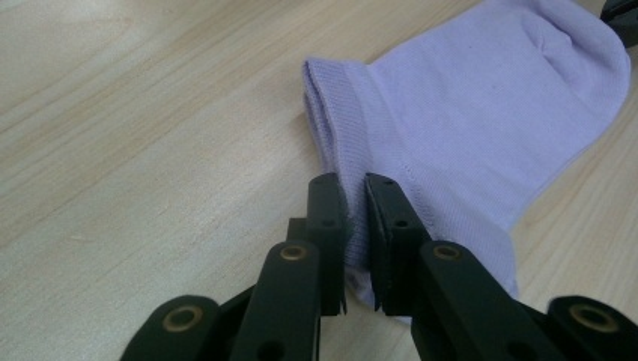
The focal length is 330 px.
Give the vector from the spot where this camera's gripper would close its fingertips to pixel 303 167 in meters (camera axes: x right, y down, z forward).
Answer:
(-0.015, -0.012, 0.007)

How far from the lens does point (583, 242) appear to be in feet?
0.445

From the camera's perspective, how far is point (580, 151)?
5.36 inches

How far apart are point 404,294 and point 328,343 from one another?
4.0 centimetres

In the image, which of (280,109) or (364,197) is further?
(280,109)

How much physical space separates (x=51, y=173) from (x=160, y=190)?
3.3cm

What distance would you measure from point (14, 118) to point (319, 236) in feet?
0.357

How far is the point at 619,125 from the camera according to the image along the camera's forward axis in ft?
0.546

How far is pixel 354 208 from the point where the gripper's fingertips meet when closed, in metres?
0.021

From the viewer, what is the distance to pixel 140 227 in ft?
0.334

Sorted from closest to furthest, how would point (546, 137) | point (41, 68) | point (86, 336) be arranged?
point (86, 336) → point (41, 68) → point (546, 137)

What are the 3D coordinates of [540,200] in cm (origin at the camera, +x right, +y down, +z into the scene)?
(9.3, 0.8, 13.6)

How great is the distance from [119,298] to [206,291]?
2.4cm

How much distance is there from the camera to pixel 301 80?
13.4cm

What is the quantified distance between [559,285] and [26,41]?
8.52 inches

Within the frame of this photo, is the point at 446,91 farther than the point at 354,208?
Yes

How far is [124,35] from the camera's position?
0.123 m

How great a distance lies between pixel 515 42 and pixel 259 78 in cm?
12.3

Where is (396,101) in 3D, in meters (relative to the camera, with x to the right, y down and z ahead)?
(0.029, -0.029, 0.121)

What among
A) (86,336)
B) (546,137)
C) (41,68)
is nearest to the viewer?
(86,336)

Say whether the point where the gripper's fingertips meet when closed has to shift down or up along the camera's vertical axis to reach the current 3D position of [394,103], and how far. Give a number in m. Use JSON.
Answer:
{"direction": "up", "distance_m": 0.036}

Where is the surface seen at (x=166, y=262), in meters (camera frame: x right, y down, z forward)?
(-0.047, 0.025, 0.100)

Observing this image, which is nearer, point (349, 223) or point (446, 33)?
point (349, 223)

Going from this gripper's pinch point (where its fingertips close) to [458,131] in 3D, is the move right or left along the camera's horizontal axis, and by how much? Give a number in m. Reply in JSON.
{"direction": "right", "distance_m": 0.042}

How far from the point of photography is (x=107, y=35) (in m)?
0.122

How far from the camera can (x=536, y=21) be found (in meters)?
0.164

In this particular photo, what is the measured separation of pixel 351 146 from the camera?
9.8cm
